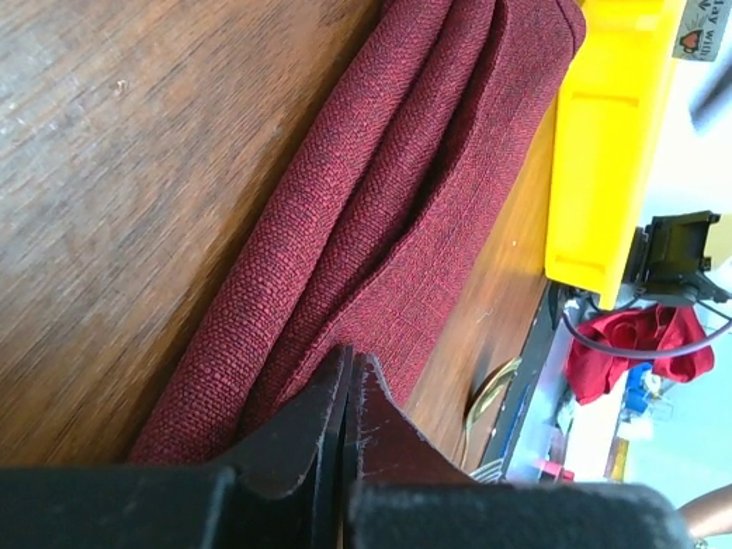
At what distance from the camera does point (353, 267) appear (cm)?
12.6 cm.
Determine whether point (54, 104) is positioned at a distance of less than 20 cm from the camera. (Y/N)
Y.
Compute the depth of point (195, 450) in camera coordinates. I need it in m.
0.099 m.
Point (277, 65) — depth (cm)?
11.0 cm.
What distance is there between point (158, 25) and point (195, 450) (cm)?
7.1 cm.
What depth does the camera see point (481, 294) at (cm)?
30.1 cm.
